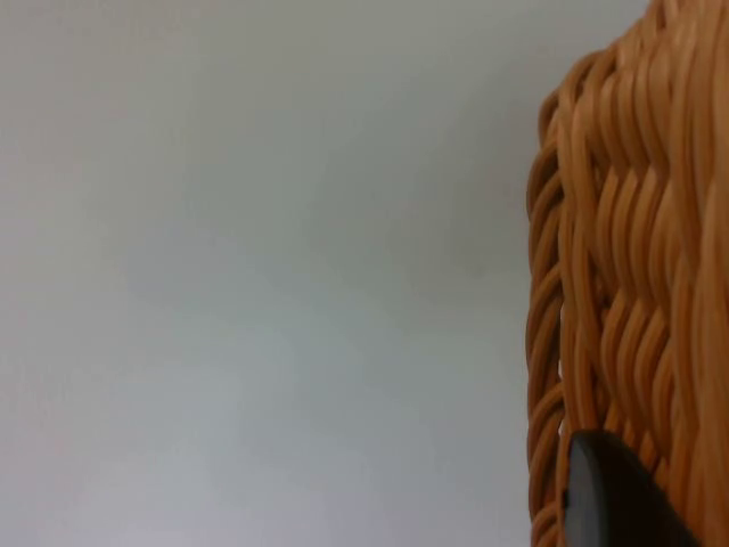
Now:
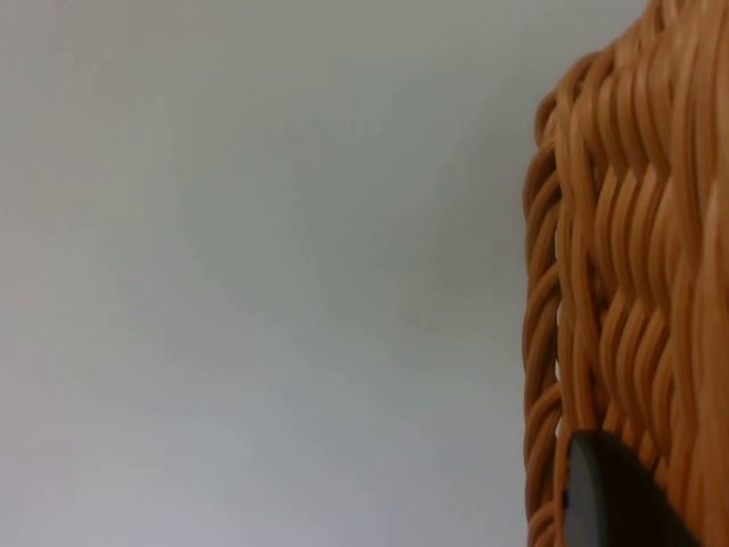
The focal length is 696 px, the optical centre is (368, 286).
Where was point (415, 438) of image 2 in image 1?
[470, 392]
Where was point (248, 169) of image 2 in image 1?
[346, 114]
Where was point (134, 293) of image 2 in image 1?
[232, 221]
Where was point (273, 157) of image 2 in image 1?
[370, 105]
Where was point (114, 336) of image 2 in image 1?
[210, 260]
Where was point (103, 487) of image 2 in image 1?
[187, 400]
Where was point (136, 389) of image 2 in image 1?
[225, 312]
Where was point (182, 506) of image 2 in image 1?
[256, 428]
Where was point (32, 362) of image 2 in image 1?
[135, 275]
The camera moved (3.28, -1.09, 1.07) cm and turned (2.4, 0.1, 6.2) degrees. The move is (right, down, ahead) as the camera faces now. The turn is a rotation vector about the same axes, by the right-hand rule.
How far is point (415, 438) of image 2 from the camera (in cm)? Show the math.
In image 1: (470, 392)
Lens distortion: small
With the camera's turn undone = (470, 392) rotated by (-2.4, -0.1, -6.2) degrees = (482, 410)
Parallax in x = 482 - 415 = 67 px
Pixels from centre = 482 - 368 = 114 px
Depth = (focal length · move right - pixels from centre · move ahead) / parallax = (696 · 3.28 - 114 · 1.07) / 67 = (2282.88 - 121.98) / 67 = 2160.9 / 67 = 32.3 cm
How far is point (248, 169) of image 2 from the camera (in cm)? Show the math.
In image 1: (346, 114)
Lens distortion: small
With the camera's turn undone = (346, 114) rotated by (-2.4, -0.1, -6.2) degrees = (328, 148)
Parallax in x = 328 - 248 = 80 px
Pixels from centre = 328 - 368 = -40 px
Depth = (focal length · move right - pixels from centre · move ahead) / parallax = (696 · 3.28 - (-40) · 1.07) / 80 = (2282.88 - (-42.8)) / 80 = 2325.68 / 80 = 29.1 cm
